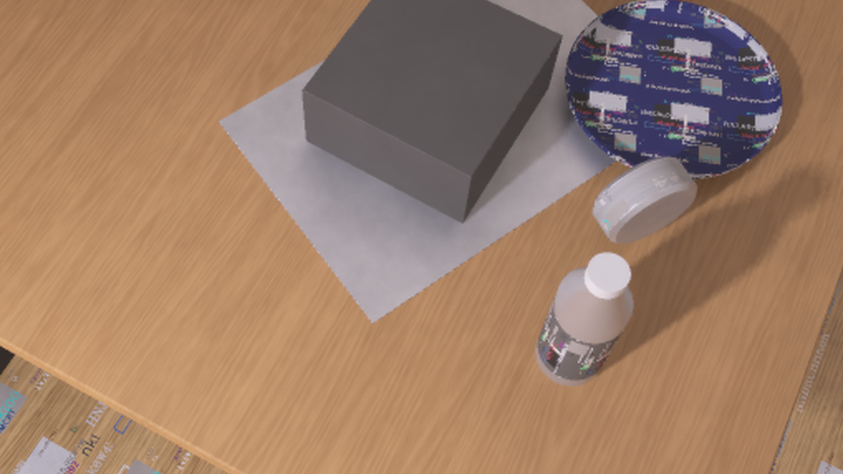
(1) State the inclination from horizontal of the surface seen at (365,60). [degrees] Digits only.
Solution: 0
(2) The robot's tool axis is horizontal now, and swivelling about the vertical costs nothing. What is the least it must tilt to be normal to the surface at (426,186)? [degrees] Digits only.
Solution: 0
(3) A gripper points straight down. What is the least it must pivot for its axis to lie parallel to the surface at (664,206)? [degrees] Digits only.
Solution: 0
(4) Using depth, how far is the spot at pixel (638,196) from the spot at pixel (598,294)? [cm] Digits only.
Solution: 15.5
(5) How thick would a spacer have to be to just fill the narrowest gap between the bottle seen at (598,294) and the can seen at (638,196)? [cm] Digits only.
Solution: 7.0
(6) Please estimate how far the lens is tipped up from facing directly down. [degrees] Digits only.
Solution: 26
